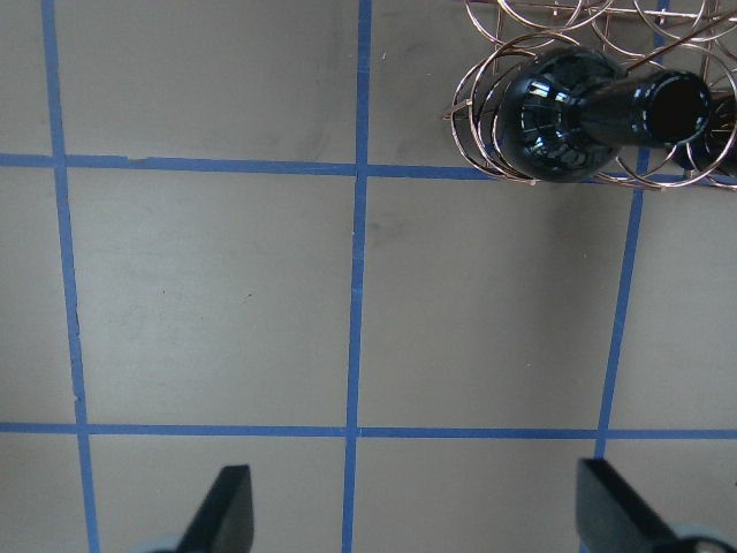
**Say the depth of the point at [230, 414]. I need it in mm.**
484 mm.

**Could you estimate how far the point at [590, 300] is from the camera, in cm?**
47.3 cm.

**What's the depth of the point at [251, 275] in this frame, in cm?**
45.6 cm.

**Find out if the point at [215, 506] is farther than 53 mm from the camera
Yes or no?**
Yes.

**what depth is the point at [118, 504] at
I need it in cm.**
50.1 cm.

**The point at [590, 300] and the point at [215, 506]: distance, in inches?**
16.6 in.

